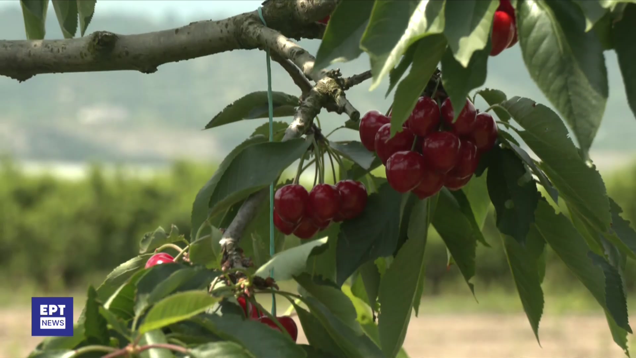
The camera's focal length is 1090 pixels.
the ripe dark red cherry located at (392, 143) → the red cherry located at (502, 32) length: 11.1 cm
estimated depth of the ripe dark red cherry located at (392, 143): 68.3 cm
deeper object, the green leaf located at (561, 160) vs point (411, 64): The green leaf located at (561, 160)
depth of the blue plastic tie: 71.3 cm
the red cherry located at (502, 32) depth: 60.7 cm
depth of point (241, 174): 63.3 cm
point (523, 271) observed depth: 70.2 cm
point (562, 165) depth from viewpoint: 63.8 cm
